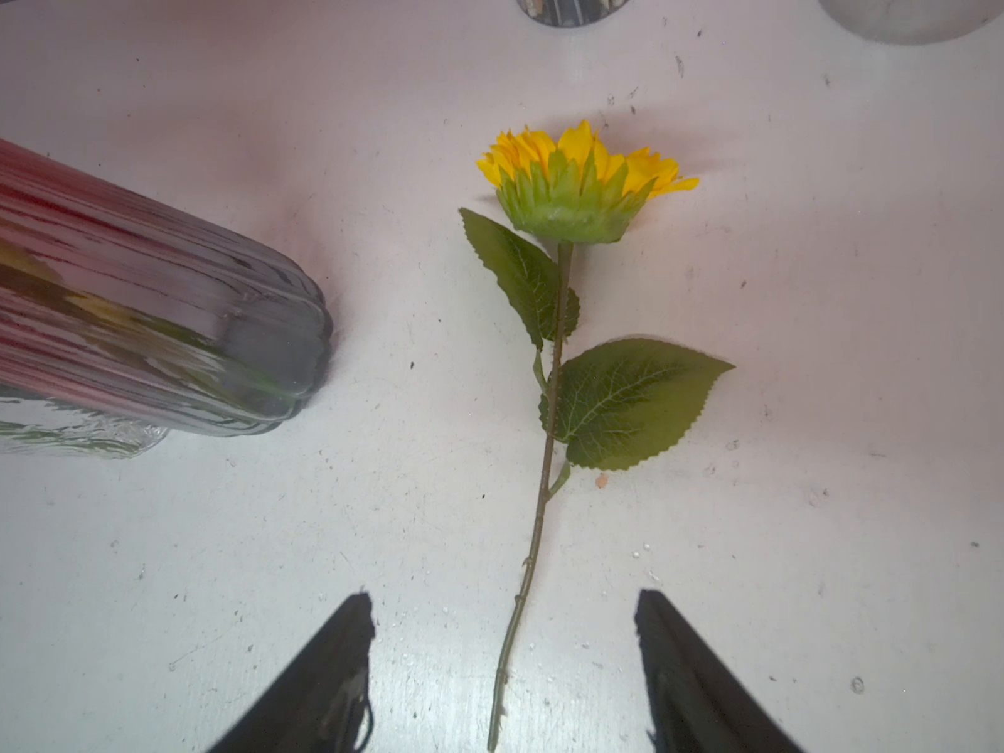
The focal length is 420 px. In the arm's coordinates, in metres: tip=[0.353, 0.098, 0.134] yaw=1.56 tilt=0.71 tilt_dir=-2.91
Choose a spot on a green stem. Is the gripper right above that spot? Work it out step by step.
Green stem: at (538, 526)
Spot straight below the gripper: (560, 539)
Error right in the image ≈ -0.011 m
Error up in the image ≈ 0.006 m
Image right, in the arm's axes = (cos(yaw), sin(yaw)) = (cos(1.56), sin(1.56)) = (0.011, 1.000)
Image up, in the arm's axes = (-sin(yaw), cos(yaw)) = (-1.000, 0.011)
Move = error right × image right + error up × image up = -0.011 × (0.011, 1.000) + 0.006 × (-1.000, 0.011) = (-0.006, -0.011) m
Goal = tip + move = (0.353, 0.098) + (-0.006, -0.011) = (0.347, 0.087) m
Length of the move = √((-0.006)² + (-0.011)²) = 0.013 m
Lined up (within 0.02 m)? 0.013 < 0.02, so yes
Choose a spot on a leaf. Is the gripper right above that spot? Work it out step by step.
Leaf: at (522, 265)
Spot straight below the gripper: (560, 539)
Error right in the image ≈ -0.014 m
Error up in the image ≈ 0.129 m
Image right, in the arm's axes = (cos(yaw), sin(yaw)) = (cos(1.56), sin(1.56)) = (0.011, 1.000)
Image up, in the arm's axes = (-sin(yaw), cos(yaw)) = (-1.000, 0.011)
Move = error right × image right + error up × image up = -0.014 × (0.011, 1.000) + 0.129 × (-1.000, 0.011) = (-0.129, -0.013) m
Goal = tip + move = (0.353, 0.098) + (-0.129, -0.013) = (0.224, 0.085) m
Length of the move = √((-0.129)² + (-0.013)²) = 0.130 m
Lined up (within 0.02 m)? 0.130 ≥ 0.02, so no
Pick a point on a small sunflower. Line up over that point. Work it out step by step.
Small sunflower: at (572, 192)
Spot straight below the gripper: (560, 539)
Error right in the image ≈ 0.014 m
Error up in the image ≈ 0.138 m
Image right, in the arm's axes = (cos(yaw), sin(yaw)) = (cos(1.56), sin(1.56)) = (0.011, 1.000)
Image up, in the arm's axes = (-sin(yaw), cos(yaw)) = (-1.000, 0.011)
Move = error right × image right + error up × image up = 0.014 × (0.011, 1.000) + 0.138 × (-1.000, 0.011) = (-0.138, 0.016) m
Goal = tip + move = (0.353, 0.098) + (-0.138, 0.016) = (0.215, 0.114) m
Length of the move = √((-0.138)² + 0.016²) = 0.139 m
Lined up before the move (within 0.02 m)? 0.139 ≥ 0.02, so no
